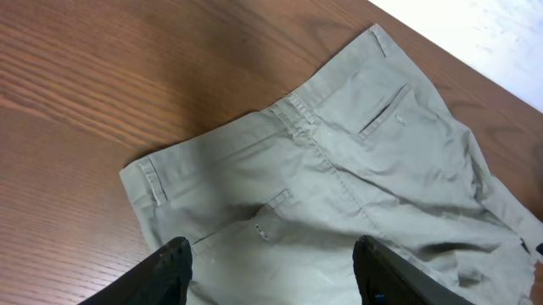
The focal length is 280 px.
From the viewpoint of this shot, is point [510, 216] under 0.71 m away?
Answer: Yes
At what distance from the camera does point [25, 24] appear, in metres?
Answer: Looks like 0.277 m.
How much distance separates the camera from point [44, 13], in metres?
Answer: 0.285 m.
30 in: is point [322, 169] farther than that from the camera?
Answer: No
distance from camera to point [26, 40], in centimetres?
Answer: Looks like 27.6 cm.
